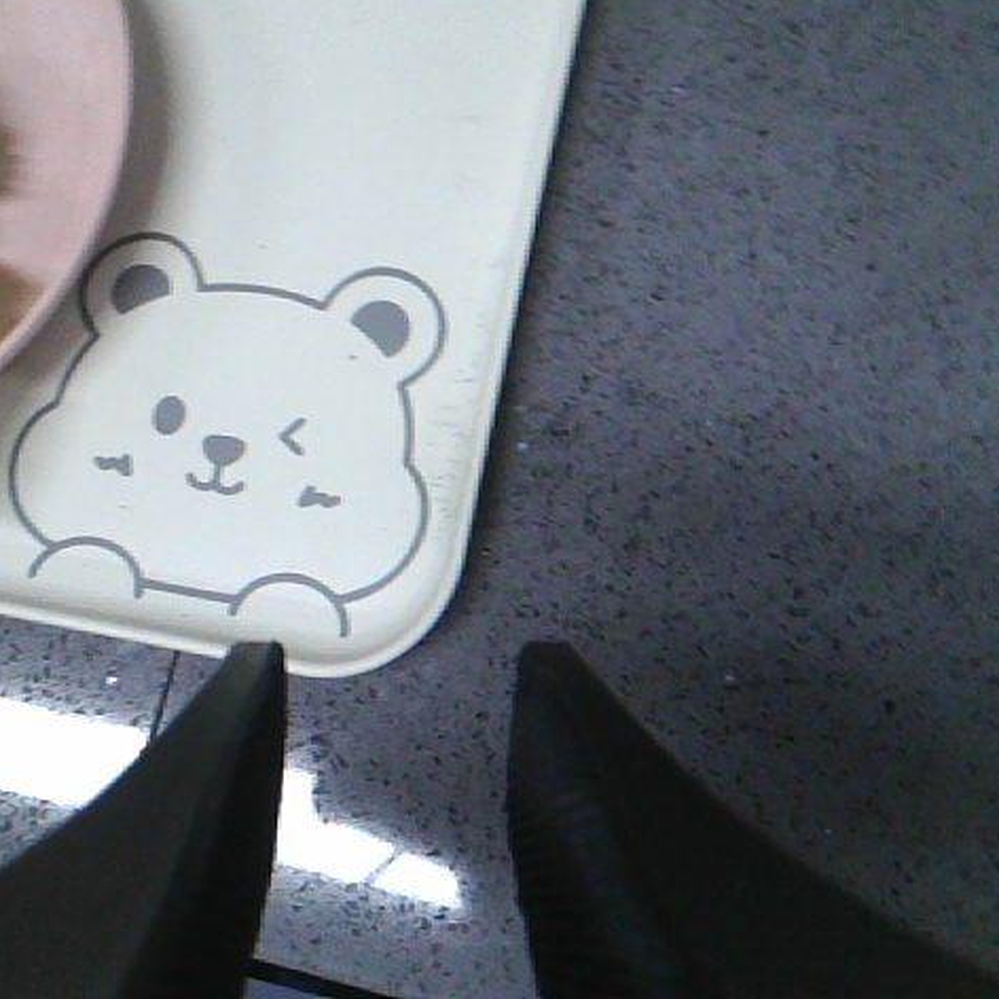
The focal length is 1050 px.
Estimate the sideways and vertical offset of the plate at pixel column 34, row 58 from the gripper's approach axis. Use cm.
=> The gripper should go 10.8 cm to the left and 6.9 cm up.
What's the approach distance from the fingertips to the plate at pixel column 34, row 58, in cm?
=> 23.6 cm along the approach axis.
